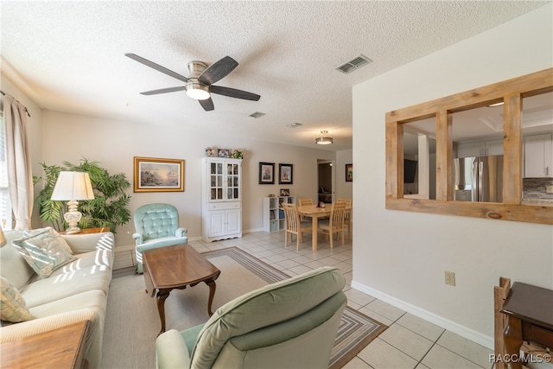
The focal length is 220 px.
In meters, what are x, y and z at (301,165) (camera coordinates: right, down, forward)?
(0.76, -0.58, 6.67)

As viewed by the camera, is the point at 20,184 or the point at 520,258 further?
the point at 20,184

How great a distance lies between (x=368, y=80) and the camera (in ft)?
8.00

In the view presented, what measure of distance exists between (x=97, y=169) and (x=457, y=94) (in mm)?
4589

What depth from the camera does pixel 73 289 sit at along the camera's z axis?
1700 millimetres

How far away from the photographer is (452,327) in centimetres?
183

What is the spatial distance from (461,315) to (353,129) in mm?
2021

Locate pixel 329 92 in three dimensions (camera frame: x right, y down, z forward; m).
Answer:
(0.69, -1.18, 2.80)

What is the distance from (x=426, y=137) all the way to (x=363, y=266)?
2571 mm

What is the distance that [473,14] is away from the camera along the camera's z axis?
1507 mm

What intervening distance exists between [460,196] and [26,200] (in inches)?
244

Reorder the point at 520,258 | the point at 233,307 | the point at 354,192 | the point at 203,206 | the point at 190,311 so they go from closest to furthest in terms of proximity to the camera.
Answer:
the point at 233,307 < the point at 520,258 < the point at 190,311 < the point at 354,192 < the point at 203,206

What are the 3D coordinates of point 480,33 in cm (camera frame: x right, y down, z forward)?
(159, -118, 168)

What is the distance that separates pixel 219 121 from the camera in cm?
402

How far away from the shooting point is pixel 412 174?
655cm

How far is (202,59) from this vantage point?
6.64ft

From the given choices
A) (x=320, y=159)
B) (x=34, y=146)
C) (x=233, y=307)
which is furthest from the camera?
(x=320, y=159)

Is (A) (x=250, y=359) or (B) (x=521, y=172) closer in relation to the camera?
(A) (x=250, y=359)

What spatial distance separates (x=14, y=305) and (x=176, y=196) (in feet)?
11.7

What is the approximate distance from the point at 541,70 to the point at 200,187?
16.2ft

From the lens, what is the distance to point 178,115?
145 inches

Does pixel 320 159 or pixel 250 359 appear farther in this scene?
pixel 320 159

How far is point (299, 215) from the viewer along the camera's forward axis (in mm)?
4266
